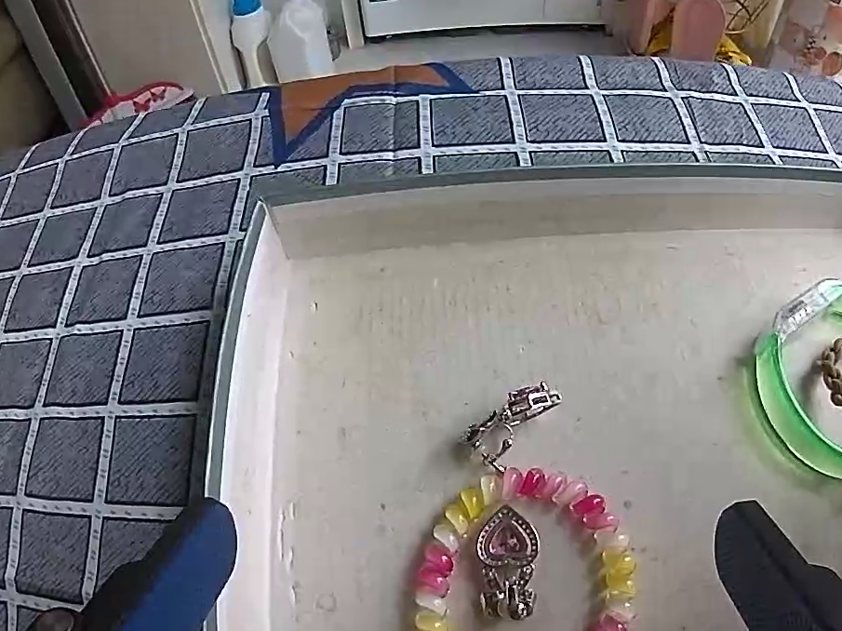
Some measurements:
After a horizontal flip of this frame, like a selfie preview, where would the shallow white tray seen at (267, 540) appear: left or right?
right

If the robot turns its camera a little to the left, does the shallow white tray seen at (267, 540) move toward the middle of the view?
yes

